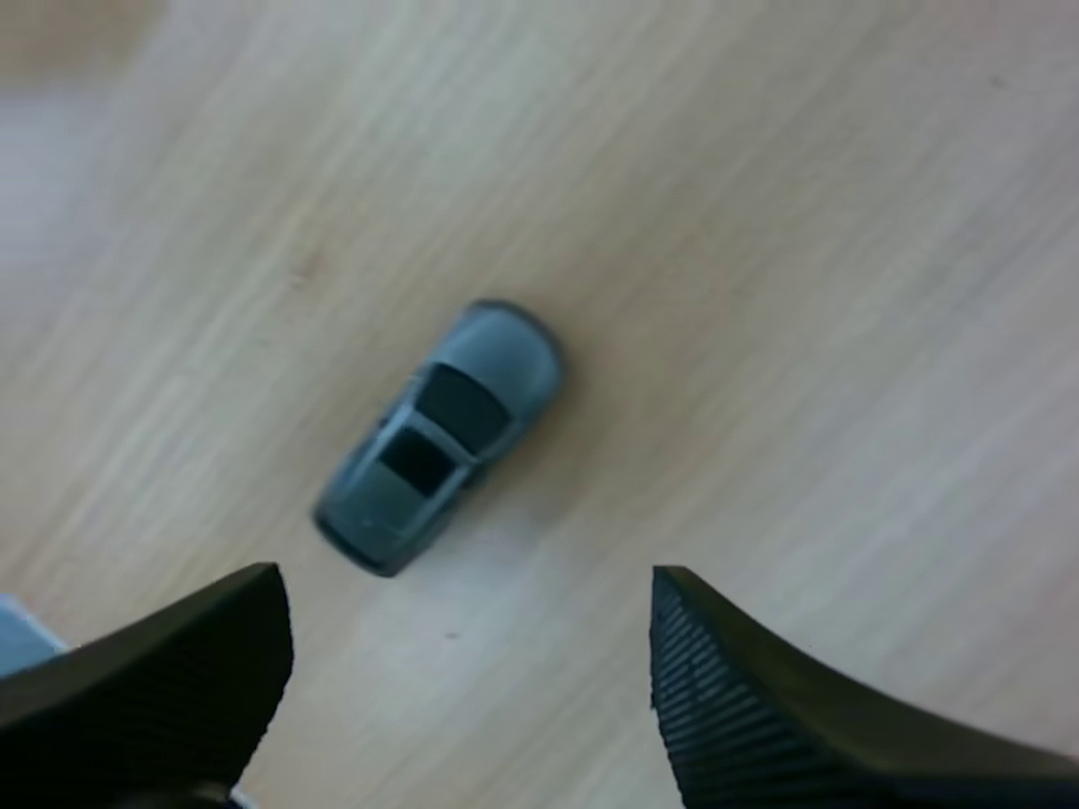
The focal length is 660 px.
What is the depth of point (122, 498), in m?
0.165
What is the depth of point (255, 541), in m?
0.164
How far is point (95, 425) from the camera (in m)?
0.163
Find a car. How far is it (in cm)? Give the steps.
Pixel: (489, 380)
Endpoints: (350, 555), (537, 319)
Apparent size = √((537 − 350)² + (555 − 319)²) = 301 px
Real size ≈ 6.6 cm
Depth = focal length × real size / apparent size = 660 × 6.6 / 301 = 14.5 cm
